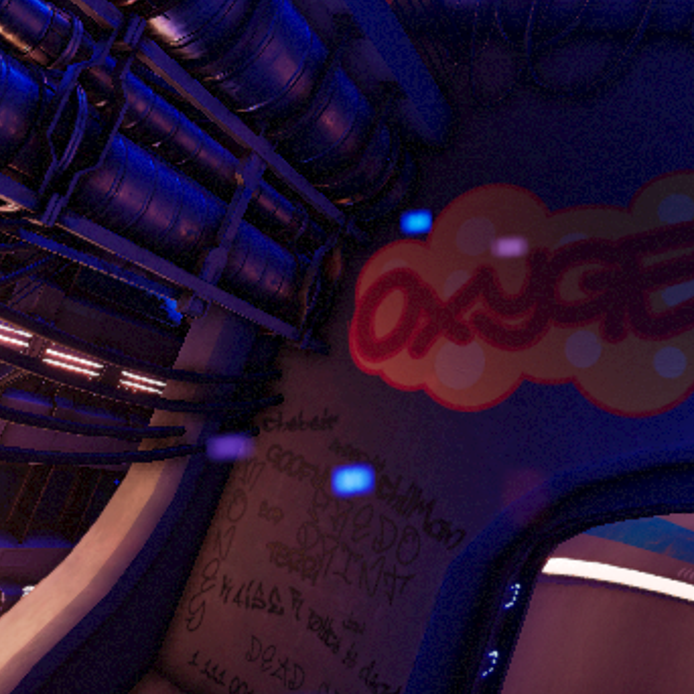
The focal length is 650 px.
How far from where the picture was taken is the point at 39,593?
10.4m

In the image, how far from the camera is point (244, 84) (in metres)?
8.64

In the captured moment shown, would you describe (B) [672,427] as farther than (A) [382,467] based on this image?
No

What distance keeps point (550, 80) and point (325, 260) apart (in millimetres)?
5253

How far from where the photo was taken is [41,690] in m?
10.2

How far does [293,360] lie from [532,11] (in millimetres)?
7557

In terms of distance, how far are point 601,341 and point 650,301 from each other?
928mm

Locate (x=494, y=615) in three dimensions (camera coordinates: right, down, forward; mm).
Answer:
(2724, 4901, 11814)

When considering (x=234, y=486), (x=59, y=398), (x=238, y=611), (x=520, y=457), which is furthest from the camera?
(x=59, y=398)

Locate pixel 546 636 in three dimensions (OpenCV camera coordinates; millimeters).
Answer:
(5695, 8148, 18169)

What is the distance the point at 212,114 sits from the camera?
27.9 feet

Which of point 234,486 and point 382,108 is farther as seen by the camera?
point 234,486

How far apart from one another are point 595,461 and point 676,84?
6.23 meters

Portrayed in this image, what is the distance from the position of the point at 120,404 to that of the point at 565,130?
10.6 metres

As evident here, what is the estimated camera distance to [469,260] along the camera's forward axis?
36.4ft

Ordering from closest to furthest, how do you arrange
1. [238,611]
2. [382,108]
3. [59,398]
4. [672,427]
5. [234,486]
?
[672,427], [382,108], [238,611], [234,486], [59,398]

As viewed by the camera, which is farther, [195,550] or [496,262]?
[195,550]

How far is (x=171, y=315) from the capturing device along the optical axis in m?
15.2

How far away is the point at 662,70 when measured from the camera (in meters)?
10.3

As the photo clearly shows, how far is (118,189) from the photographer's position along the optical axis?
8.02 metres

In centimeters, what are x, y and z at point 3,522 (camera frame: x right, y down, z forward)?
(-657, 336, 1307)

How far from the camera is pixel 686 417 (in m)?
8.79

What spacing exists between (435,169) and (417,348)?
3.45m
